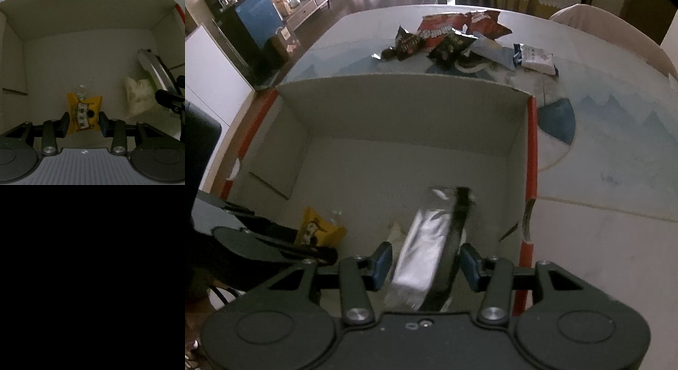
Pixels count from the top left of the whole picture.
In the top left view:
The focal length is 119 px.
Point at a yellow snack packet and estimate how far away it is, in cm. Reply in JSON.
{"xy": [84, 112], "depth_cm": 13.6}
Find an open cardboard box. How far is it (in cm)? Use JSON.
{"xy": [86, 20], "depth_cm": 17.2}
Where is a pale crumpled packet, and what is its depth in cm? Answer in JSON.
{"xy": [138, 95], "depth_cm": 16.2}
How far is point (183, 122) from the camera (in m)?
0.067
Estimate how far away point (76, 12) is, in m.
0.150
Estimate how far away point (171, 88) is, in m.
0.124
